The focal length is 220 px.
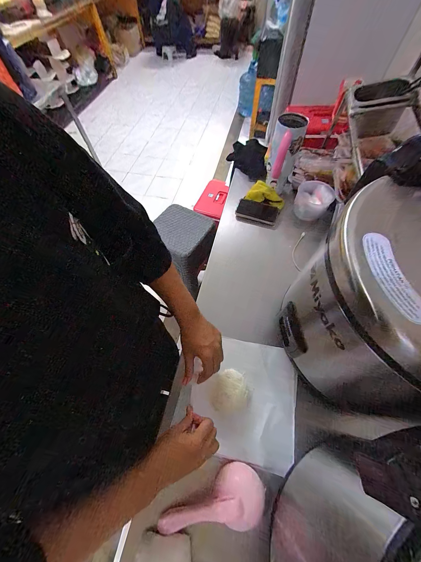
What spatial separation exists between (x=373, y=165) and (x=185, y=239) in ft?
2.657

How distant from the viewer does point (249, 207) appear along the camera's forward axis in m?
0.854

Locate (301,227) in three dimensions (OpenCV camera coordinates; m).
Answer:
(0.345, -0.200, 0.815)

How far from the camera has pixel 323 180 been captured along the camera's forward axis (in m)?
0.762

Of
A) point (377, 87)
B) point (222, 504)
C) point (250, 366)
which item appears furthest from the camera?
point (377, 87)

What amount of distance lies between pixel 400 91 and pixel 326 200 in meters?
0.332

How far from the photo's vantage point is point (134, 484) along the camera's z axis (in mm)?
341

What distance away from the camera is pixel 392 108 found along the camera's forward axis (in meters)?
0.647

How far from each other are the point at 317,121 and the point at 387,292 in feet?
4.011

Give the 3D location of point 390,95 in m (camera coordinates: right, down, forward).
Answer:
(0.522, -0.536, 0.626)

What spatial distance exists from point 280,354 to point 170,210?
89.6cm

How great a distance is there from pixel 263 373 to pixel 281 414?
0.094m

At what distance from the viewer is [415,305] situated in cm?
24.0

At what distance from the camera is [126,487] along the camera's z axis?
1.100 ft

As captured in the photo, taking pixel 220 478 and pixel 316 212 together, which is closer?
pixel 220 478

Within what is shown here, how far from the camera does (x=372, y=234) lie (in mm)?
285

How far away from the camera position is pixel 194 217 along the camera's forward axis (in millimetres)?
1125

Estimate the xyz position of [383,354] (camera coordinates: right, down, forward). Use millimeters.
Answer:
(210, 89, 261)

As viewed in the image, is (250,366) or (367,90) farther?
(367,90)

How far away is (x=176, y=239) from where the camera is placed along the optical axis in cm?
106.8

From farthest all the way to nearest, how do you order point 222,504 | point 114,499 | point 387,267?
point 222,504
point 114,499
point 387,267

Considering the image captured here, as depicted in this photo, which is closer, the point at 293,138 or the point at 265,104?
the point at 293,138

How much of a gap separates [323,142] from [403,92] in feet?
1.366
